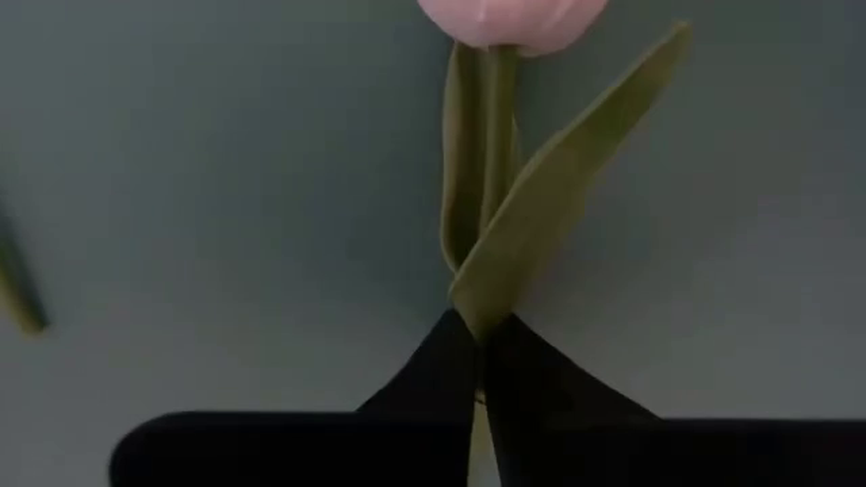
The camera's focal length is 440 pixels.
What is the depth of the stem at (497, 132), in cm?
9.3
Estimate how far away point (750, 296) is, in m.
0.119
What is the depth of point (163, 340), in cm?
11.8
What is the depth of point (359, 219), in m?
0.109
